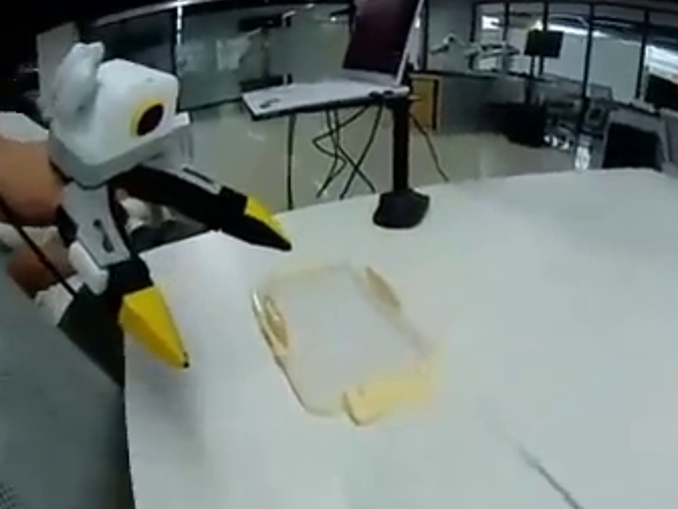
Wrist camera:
[request] Pixel (251, 223) from pixel (626, 332), distance in millimetres? Roughly is fine.
[reply] Around 332 millimetres.
[request] Which of the two, pixel (422, 281) or pixel (251, 223), is further from the camera?
[reply] Pixel (422, 281).
[request] Give me the range from the camera to pixel (664, 392). Use millimetres. Roughly is fine.
[reply] Around 245 millimetres.
